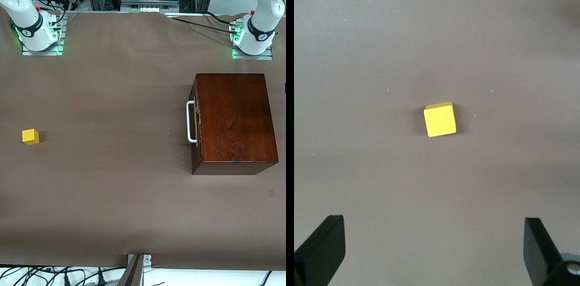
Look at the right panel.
The yellow cube at <440, 118> — depth? I need it in inches.

around 20.9 inches

Up or down, and how much, to bring the fingers in line with the yellow cube at <440, 118> in the wrist camera picture? I need it in inches.

0.4 inches up

